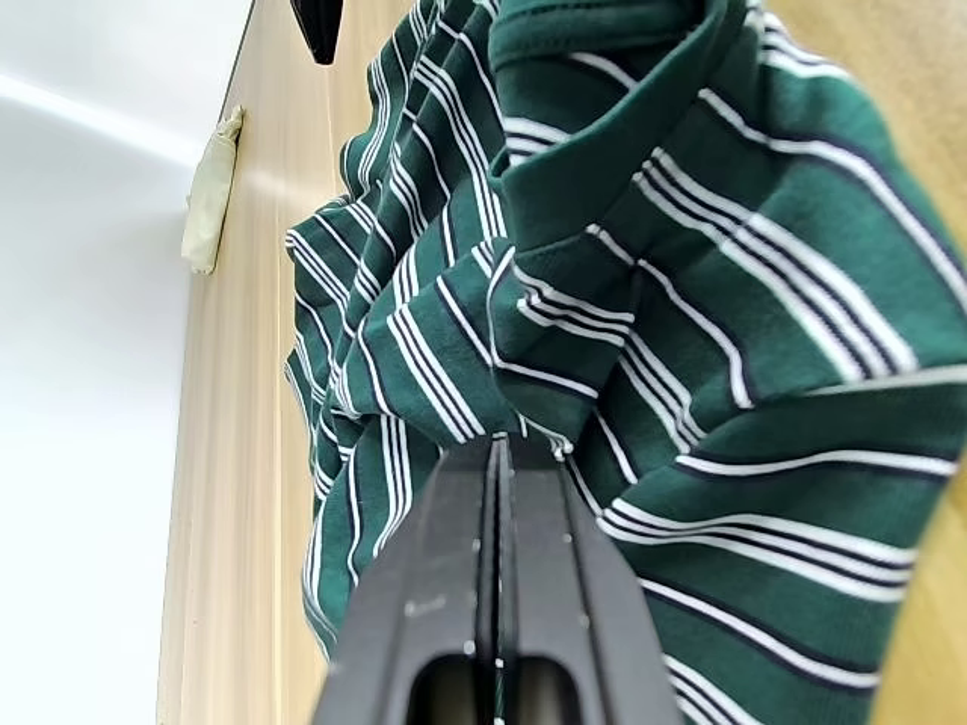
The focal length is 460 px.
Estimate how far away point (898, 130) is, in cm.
8.7
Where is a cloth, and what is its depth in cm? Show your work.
Position in the image: (216, 166)
Opposite edges: (193, 270), (224, 119)
Apparent size = sqrt((224 - 193)^2 + (270 - 119)^2) = 154 px
Physical size ≈ 20.4 cm
Distance from the camera = focal length * physical size / apparent size = 460 * 20.4 / 154 = 60.9 cm
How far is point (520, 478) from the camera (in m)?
0.08
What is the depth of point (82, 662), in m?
0.50
